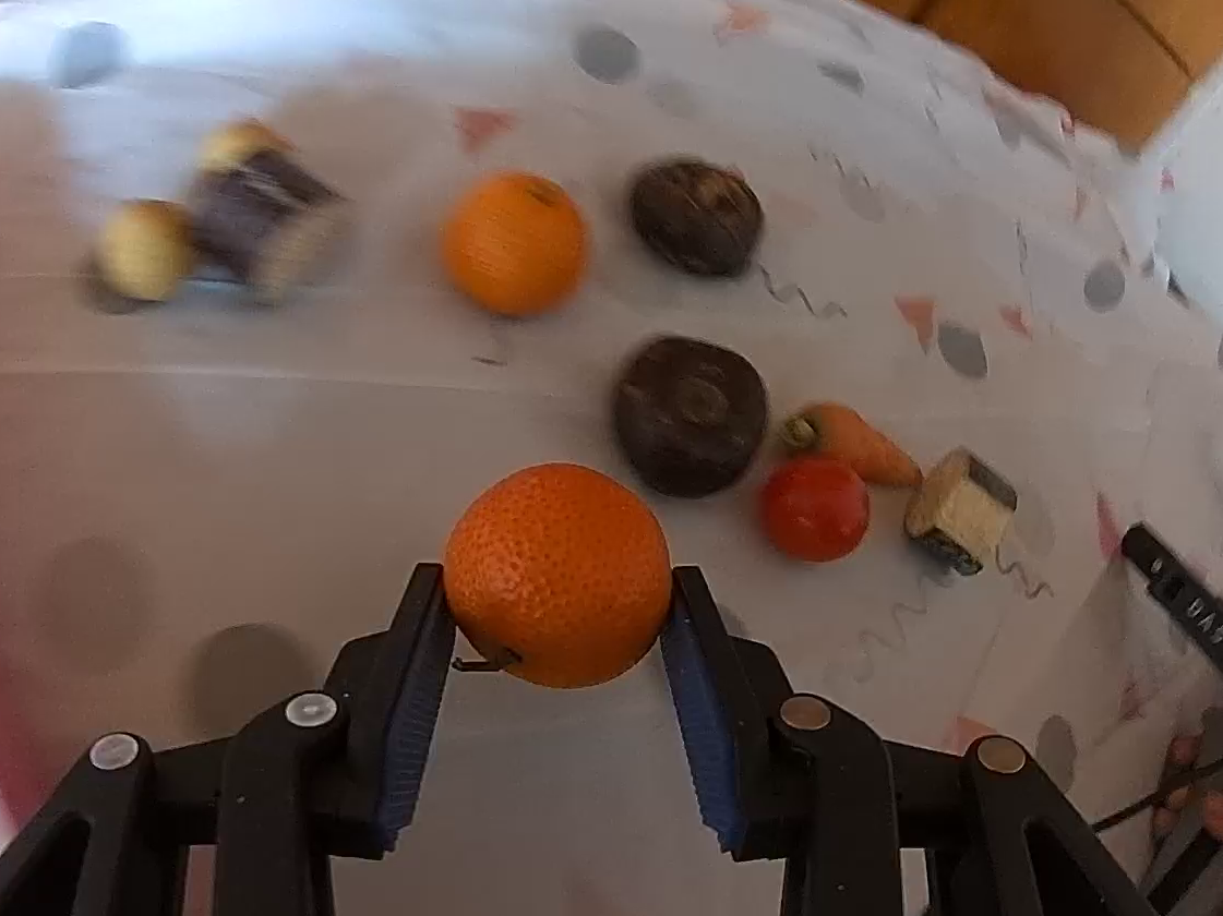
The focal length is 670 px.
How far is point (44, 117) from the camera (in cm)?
17.4
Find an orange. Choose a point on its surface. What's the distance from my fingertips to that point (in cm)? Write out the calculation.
Where the fingertips would meet: pixel (553, 581), depth ~ 13.1 cm
Orange: pixel (514, 234), depth ~ 16.8 cm
Forward = object depth - fingertip depth = 16.8 - 13.1 = 3.7 cm
Right of the fingertips ~ -1.0 cm
Down from the fingertips ~ -7.9 cm
Distance = sqrt(forward**2 + right**2 + down**2) = sqrt(3.7**2 + (-1.0)**2 + (-7.9)**2) = 8.8 cm
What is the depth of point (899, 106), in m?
0.31
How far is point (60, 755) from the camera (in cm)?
9.7
